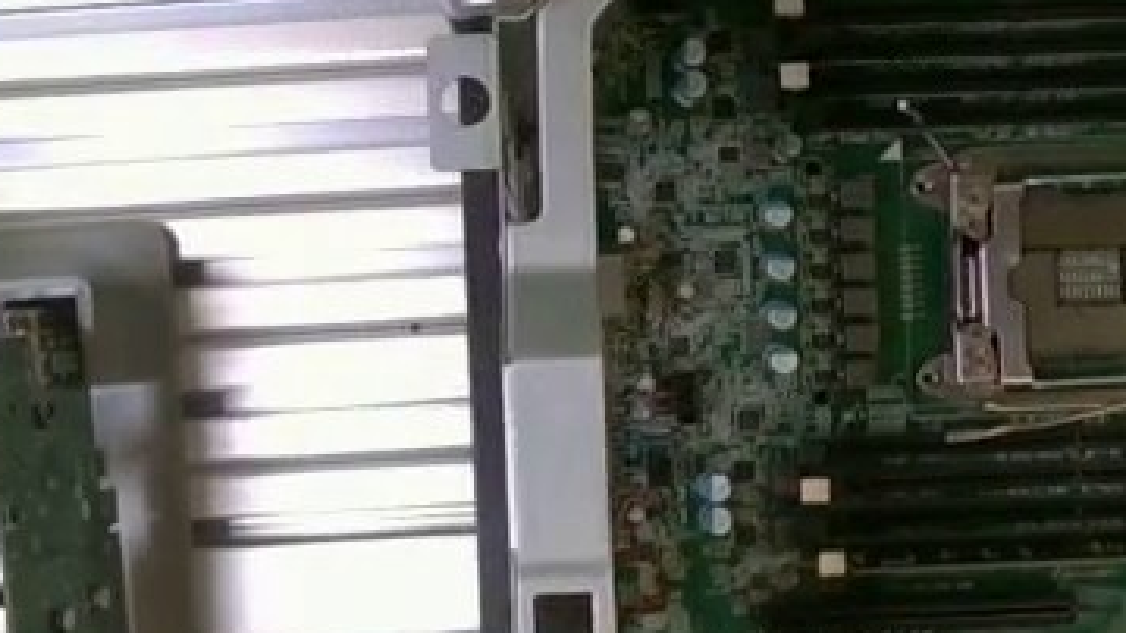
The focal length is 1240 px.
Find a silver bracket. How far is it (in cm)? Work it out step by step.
Location: (462, 57)
Opposite edges: (460, 35), (466, 169)
Size in pixels = sqrt((466 - 460)^2 + (169 - 35)^2) = 134 px
Real size ≈ 2.4 cm
Distance from the camera = focal length * real size / size in pixels = 1240 * 2.4 / 134 = 22.2 cm
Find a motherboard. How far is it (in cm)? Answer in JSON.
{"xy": [1080, 324], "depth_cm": 35.6}
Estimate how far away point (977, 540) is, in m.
0.357
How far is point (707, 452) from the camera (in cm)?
35.8
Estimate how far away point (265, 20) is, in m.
0.375
